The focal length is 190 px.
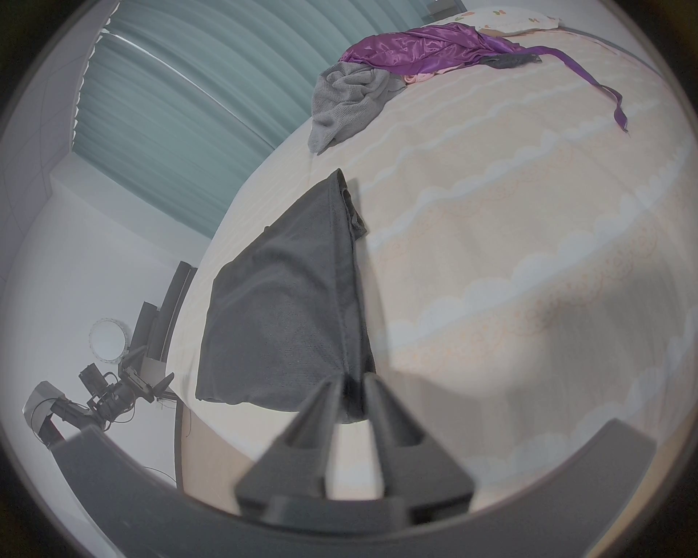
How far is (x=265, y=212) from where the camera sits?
0.380 metres

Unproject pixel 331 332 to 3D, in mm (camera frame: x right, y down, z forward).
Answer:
(-12, 39, 136)

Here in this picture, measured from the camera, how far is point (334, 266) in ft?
0.526

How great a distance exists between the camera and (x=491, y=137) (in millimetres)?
110

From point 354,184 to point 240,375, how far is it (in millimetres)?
243

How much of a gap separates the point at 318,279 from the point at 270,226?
0.171 metres

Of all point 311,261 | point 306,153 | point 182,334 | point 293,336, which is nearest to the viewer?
point 293,336

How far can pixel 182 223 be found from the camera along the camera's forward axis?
190.8cm

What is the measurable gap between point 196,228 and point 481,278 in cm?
293.4

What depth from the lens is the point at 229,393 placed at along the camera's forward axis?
169 millimetres

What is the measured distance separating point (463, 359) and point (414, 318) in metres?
0.033

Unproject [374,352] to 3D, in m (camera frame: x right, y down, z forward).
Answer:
(0.016, 0.045, 0.112)

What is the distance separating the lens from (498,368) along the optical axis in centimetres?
6.4

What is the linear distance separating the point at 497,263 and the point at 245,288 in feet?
0.914

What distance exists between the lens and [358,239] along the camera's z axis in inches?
6.27

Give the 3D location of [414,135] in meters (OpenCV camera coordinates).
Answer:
(0.073, -0.160, 0.171)

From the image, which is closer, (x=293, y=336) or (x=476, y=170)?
(x=476, y=170)

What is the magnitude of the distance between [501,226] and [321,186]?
0.201m

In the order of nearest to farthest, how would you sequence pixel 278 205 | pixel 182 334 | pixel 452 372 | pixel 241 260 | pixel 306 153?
pixel 452 372 → pixel 241 260 → pixel 278 205 → pixel 306 153 → pixel 182 334

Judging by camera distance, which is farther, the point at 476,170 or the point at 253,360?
the point at 253,360

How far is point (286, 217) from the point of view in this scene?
25.3 centimetres

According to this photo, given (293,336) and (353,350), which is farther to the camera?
(293,336)

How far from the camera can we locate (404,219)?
0.436 feet
